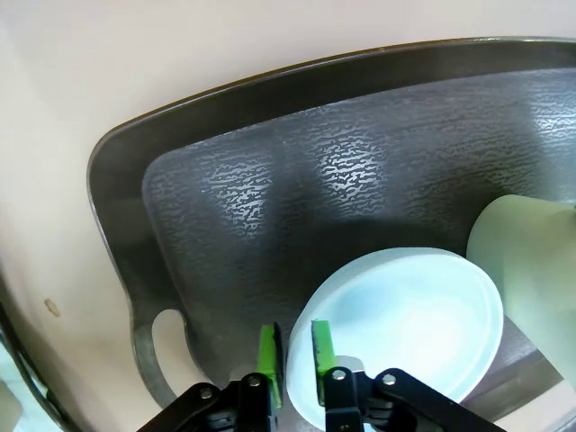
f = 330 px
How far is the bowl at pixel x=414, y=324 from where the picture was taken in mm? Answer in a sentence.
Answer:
It's 164 mm away.
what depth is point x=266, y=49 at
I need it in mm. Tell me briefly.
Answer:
148 mm from the camera.
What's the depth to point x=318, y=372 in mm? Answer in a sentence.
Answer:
The depth is 112 mm.
